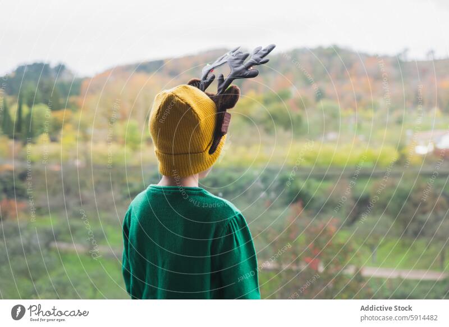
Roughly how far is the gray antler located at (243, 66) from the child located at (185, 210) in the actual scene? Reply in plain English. A straight line from the gray antler located at (243, 66) to the child located at (185, 210) would be 1.2 ft long.
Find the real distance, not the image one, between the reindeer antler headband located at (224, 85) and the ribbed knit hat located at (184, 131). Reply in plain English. The distance separating the reindeer antler headband located at (224, 85) and the ribbed knit hat located at (184, 131) is roughly 0.5 ft.
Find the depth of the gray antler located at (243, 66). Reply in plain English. The z-distance from the camera to the gray antler located at (243, 66) is 5.2 ft.
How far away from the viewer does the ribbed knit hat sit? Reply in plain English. The camera's distance to the ribbed knit hat comes out to 4.9 ft.
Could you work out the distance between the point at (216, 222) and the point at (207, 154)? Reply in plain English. Measured point to point, the point at (216, 222) and the point at (207, 154) are 0.5 ft apart.
